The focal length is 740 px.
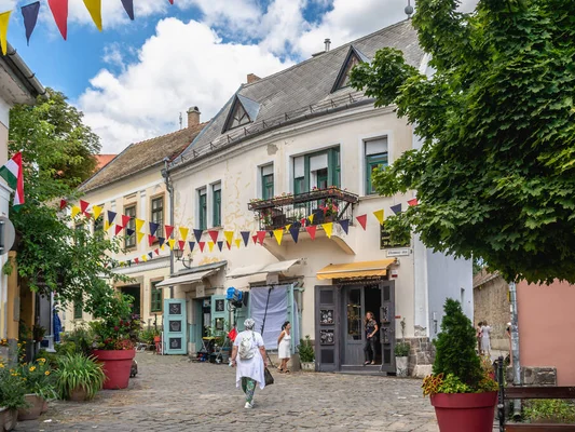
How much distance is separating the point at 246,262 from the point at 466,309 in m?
7.83

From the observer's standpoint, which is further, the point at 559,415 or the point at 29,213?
the point at 29,213

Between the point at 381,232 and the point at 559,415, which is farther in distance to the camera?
the point at 381,232

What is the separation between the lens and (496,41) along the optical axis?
7.17 metres

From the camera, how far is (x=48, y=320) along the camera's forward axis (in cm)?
2075

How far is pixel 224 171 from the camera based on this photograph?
83.4 feet

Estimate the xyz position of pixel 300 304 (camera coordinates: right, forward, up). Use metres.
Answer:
(0.39, 22.09, -2.63)

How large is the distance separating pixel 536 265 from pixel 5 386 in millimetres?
6615

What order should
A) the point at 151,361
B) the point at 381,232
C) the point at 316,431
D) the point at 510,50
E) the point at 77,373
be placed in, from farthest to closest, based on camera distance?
the point at 151,361 → the point at 381,232 → the point at 77,373 → the point at 316,431 → the point at 510,50

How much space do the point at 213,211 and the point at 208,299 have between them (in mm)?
3243

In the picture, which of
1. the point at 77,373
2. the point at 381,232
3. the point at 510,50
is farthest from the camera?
the point at 381,232

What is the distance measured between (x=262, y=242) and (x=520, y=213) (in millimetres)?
15321

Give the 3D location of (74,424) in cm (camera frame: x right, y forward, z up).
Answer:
(-311, 1081, -305)

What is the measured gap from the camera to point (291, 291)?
21.9 meters

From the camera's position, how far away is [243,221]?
2393 cm

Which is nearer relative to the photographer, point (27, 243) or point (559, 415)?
point (559, 415)

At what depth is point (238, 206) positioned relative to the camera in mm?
24300

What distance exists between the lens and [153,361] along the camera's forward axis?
24244 millimetres

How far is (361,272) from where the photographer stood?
65.2 feet

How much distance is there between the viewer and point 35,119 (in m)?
17.0

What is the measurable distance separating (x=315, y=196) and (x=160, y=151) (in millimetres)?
13357

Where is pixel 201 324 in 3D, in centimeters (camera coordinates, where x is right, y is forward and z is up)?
(-318, 2727, -400)

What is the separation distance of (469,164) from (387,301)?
12860 mm
